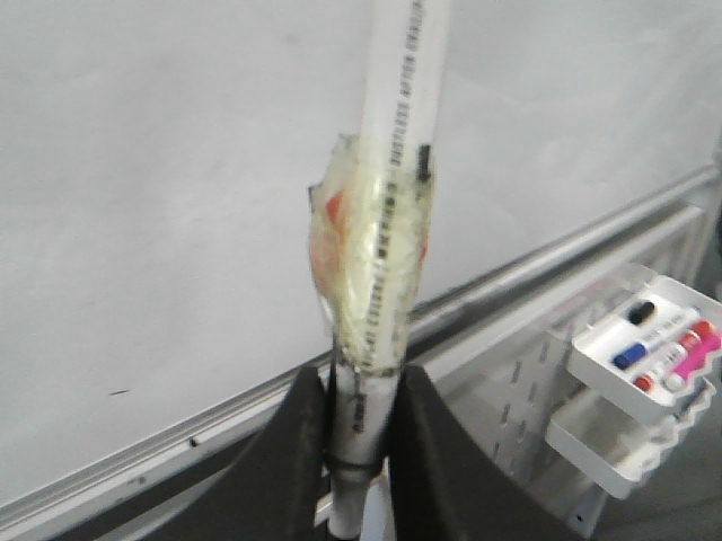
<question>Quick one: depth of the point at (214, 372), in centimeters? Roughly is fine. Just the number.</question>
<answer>20</answer>
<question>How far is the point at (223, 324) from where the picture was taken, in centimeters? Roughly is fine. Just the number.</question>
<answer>20</answer>
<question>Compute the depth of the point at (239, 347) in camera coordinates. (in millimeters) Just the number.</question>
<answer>206</answer>
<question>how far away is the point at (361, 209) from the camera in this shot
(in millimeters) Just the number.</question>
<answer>93</answer>
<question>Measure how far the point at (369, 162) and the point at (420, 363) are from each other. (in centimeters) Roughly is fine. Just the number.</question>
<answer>24</answer>
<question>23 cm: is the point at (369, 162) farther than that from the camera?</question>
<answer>No</answer>
